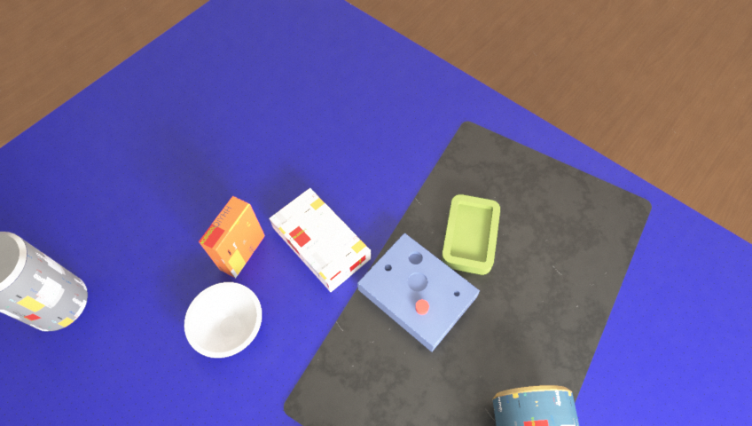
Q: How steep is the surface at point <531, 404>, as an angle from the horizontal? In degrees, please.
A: 17
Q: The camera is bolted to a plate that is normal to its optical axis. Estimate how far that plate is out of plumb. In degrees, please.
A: 62
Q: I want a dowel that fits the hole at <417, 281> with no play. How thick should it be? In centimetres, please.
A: 2
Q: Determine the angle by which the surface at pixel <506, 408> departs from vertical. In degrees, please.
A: 34
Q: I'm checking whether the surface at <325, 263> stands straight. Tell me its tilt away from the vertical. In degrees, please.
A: 90
